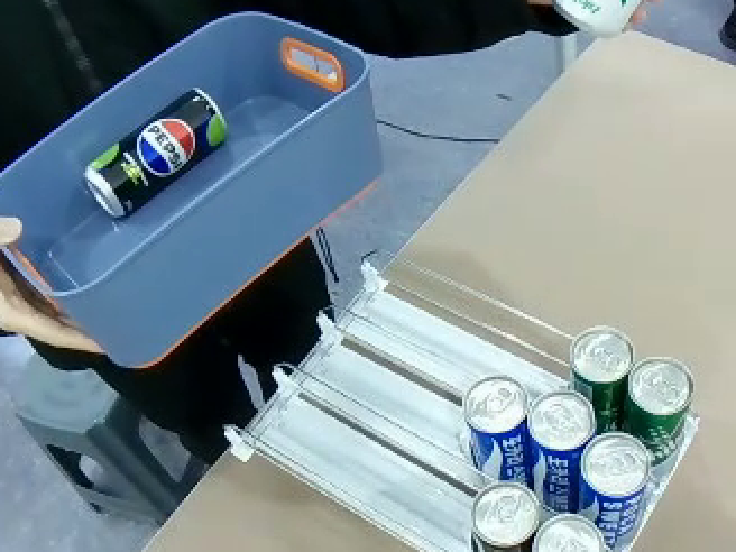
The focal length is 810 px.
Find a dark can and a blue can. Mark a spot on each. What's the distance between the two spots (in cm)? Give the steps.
Dark can: pixel (506, 506), depth ≈ 59.3 cm
Blue can: pixel (494, 405), depth ≈ 61.9 cm
Difference across the image ≈ 7.5 cm
Depth difference = 61.9 - 59.3 = 2.6 cm
Distance = sqrt(difference across the image^2 + depth difference^2) = sqrt(7.5^2 + 2.6^2) = 7.9 cm
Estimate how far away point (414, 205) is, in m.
2.15
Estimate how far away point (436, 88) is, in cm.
235.0
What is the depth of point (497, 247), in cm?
86.7
